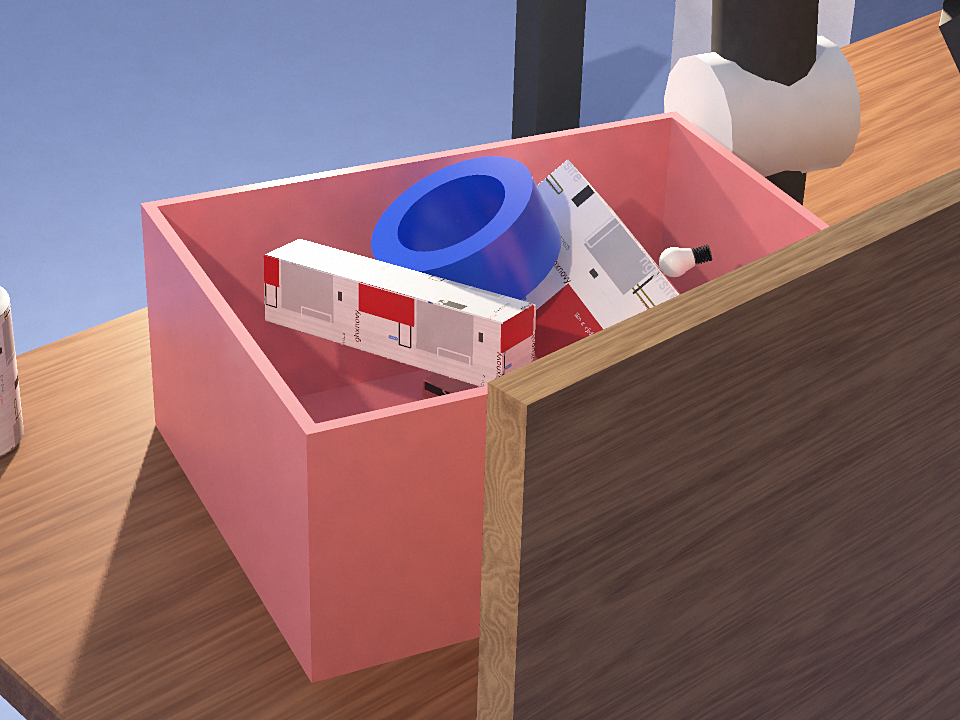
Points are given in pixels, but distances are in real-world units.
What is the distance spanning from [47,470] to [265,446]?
0.830 ft

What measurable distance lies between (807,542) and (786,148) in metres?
0.643

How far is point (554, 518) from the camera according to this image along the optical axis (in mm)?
725

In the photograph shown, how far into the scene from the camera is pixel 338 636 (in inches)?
44.94

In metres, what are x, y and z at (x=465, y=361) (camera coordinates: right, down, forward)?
(-0.009, 0.001, 1.202)

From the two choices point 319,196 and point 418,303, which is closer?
point 418,303

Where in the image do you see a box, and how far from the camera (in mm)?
(398, 312), 1219 mm

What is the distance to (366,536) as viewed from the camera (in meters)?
1.115

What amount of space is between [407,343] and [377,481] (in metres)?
0.147

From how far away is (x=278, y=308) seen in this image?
127.5 cm

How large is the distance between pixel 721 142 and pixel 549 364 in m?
0.766

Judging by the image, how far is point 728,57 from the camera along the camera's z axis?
1449mm

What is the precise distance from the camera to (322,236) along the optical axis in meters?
1.357

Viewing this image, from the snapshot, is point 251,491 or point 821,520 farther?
point 251,491

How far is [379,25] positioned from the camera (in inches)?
149.02

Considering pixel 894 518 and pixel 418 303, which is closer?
pixel 894 518

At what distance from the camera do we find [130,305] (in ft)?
9.285

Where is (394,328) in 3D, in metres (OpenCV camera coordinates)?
(-0.052, -0.019, 1.226)
